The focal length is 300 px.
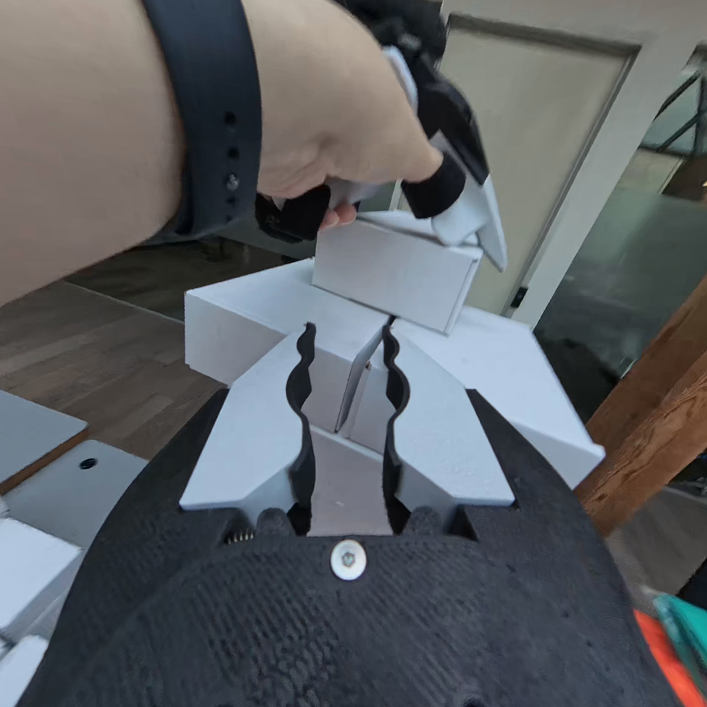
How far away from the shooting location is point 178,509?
62 mm

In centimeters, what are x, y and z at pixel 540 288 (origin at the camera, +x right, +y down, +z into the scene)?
(120.3, -41.9, 191.3)

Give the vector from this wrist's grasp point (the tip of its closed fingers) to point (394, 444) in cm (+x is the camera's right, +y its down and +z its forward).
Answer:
(1.2, 3.6, -7.8)

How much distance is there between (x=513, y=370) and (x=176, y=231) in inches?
6.68

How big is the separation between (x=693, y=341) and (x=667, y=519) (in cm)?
218.8

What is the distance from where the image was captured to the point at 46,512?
0.66 m

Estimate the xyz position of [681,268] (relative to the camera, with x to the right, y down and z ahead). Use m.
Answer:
(1.913, -0.497, 1.730)

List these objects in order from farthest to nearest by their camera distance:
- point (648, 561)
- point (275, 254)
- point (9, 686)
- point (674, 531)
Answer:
1. point (275, 254)
2. point (674, 531)
3. point (648, 561)
4. point (9, 686)

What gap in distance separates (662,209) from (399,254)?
2.37 meters

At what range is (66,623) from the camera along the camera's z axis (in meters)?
0.05

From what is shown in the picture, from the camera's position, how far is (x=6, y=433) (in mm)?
756

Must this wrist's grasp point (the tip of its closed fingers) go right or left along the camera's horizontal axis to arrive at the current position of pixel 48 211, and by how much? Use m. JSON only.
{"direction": "left", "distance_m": 0.055}

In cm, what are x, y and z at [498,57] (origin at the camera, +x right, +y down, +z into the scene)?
(77.1, -157.6, 158.2)

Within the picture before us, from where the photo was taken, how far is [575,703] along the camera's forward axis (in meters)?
0.04

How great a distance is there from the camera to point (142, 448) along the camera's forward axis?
5.371ft

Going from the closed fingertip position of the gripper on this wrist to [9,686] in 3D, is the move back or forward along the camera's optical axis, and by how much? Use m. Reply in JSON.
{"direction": "forward", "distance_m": 0.207}

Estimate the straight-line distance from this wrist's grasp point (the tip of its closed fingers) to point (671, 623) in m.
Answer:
0.86

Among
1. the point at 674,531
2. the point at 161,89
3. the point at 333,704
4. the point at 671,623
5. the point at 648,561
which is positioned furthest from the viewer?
the point at 674,531

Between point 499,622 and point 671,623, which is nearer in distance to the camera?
point 499,622

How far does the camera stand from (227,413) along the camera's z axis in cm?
8.5

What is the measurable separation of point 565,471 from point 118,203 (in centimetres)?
17.2

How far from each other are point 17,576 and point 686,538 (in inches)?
125.72

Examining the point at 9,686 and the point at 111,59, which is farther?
the point at 9,686

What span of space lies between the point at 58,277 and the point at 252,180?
2.07 inches

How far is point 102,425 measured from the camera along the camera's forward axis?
1.71 m

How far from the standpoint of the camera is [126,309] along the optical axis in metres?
2.90
